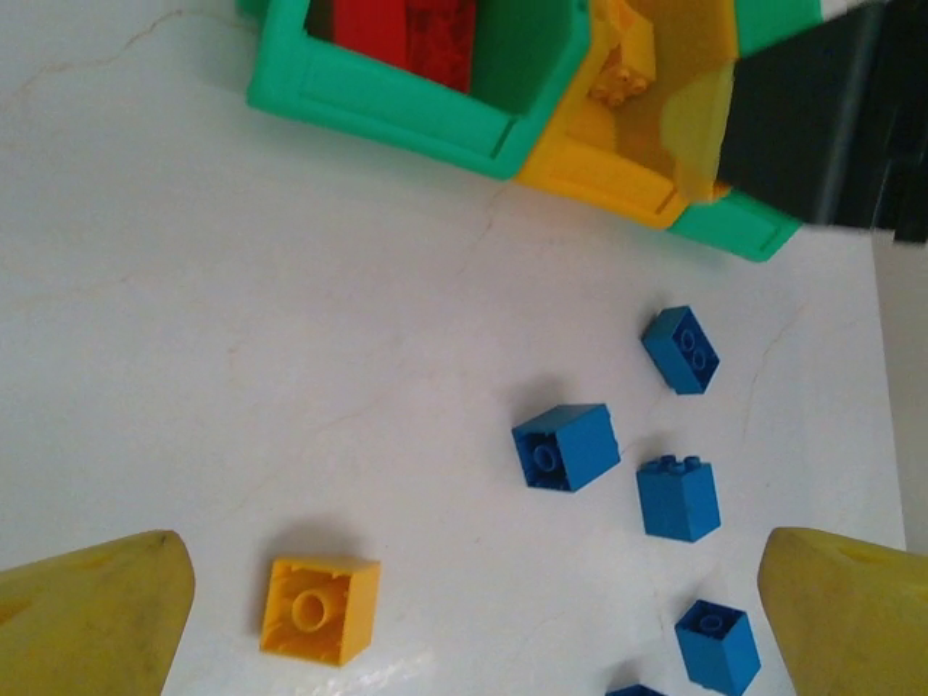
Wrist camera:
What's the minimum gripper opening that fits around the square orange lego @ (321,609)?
39 millimeters
